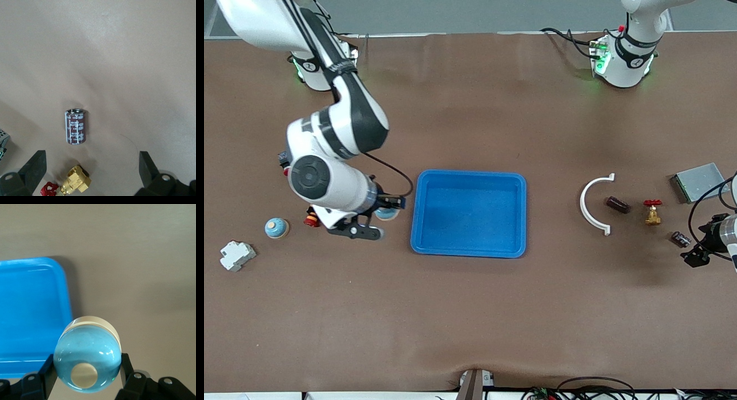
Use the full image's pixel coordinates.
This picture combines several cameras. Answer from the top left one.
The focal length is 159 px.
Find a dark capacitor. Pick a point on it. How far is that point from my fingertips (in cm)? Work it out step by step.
Where the fingertips would meet: at (92, 159), depth ≈ 16.4 cm
Dark capacitor: at (75, 126), depth ≈ 22.1 cm
Forward = object depth − fingertip depth = 22.1 − 16.4 = 5.7 cm
Right of the fingertips ≈ -2.7 cm
Down from the fingertips ≈ -2.5 cm
Distance = √(forward² + right² + down²) = √(5.7² + (-2.7)² + (-2.5)²) = 6.8 cm
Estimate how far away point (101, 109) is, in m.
0.24
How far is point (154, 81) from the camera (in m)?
0.22
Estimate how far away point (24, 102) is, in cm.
25.1
